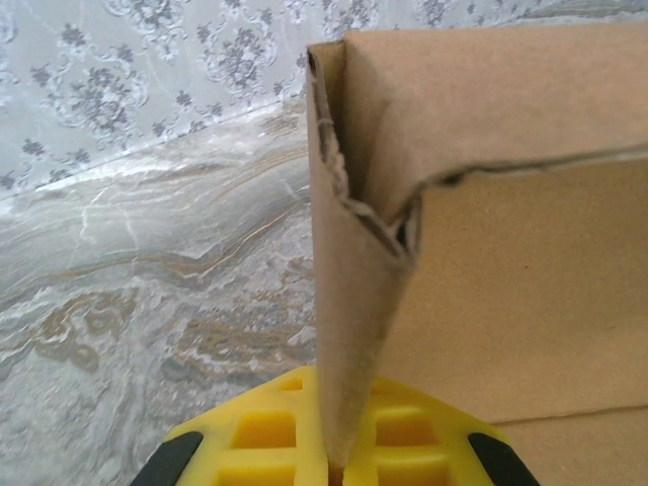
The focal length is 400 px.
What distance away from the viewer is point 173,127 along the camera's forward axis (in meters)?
0.340

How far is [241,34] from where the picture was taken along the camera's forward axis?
32.3cm

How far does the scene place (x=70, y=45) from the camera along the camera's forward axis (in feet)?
0.857

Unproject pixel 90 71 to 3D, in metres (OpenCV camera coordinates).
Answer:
(-0.168, -0.122, 0.277)

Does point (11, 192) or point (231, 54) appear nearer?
point (11, 192)

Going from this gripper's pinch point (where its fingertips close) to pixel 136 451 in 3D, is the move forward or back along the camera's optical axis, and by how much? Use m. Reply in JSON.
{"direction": "forward", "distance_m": 0.081}

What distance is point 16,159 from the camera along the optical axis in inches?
11.26

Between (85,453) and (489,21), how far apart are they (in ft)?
1.889

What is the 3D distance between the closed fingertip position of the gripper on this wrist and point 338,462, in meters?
0.035

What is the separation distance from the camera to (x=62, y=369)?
0.197 m

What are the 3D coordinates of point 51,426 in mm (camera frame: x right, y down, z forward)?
(-127, 84, 180)

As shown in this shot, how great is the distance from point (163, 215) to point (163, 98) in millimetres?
115

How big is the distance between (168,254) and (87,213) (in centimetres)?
7.3

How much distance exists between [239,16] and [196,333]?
0.821 feet

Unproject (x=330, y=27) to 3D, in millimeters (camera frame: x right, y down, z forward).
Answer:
(2, -201, 368)

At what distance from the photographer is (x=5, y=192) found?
0.277 meters

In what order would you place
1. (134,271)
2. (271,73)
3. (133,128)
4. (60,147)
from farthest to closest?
(271,73), (133,128), (60,147), (134,271)

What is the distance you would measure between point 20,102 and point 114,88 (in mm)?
60

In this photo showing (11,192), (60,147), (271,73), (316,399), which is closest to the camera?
(316,399)

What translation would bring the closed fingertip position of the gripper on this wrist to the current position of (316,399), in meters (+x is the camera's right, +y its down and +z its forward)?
(-0.004, -0.006, -0.020)

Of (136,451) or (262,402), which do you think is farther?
(136,451)

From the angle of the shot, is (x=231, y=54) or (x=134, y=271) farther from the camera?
(x=231, y=54)

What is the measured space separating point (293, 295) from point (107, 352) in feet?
0.328

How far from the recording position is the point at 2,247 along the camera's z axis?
24.7 centimetres

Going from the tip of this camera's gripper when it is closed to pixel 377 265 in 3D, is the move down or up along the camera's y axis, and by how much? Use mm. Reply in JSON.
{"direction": "up", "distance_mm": 33}

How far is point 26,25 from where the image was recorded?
243 millimetres

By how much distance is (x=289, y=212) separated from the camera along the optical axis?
267 mm
